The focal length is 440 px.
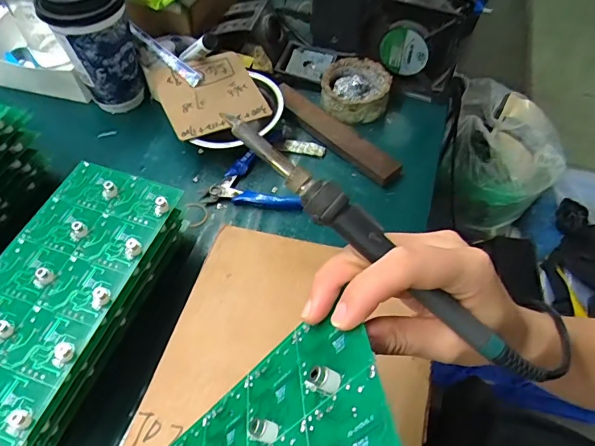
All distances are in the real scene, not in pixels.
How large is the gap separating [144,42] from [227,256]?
1.032ft

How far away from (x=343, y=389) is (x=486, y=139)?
0.737 meters

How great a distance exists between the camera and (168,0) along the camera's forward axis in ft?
1.688

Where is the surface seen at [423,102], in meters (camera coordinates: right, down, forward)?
(0.162, -0.154, 0.559)

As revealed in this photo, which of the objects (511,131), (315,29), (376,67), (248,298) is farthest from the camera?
(511,131)

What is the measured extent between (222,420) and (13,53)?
2.033 ft

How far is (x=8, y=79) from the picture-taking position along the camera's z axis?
575 millimetres

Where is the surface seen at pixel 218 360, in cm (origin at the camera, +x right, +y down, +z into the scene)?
(-6.5, 11.4, 36.1)

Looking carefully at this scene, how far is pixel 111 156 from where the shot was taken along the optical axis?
21.08 inches

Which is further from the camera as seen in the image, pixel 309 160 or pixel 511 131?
pixel 511 131

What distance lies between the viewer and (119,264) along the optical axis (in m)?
0.347

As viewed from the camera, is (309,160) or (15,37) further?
(15,37)

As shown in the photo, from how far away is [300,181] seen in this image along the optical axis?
215 mm

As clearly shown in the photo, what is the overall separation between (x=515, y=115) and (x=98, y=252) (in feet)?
2.682

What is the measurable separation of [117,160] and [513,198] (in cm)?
63.7

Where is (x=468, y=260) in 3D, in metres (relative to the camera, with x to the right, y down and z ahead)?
(0.082, 0.018, 0.208)

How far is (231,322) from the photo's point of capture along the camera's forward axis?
375mm

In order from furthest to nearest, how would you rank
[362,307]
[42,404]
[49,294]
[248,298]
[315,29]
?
[315,29] > [248,298] > [49,294] > [42,404] > [362,307]

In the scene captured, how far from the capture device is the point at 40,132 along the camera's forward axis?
0.561 meters

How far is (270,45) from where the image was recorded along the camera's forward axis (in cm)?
58.2

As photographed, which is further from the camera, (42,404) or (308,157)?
(308,157)

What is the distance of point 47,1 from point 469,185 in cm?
64.0

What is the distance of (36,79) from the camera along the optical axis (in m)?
0.564
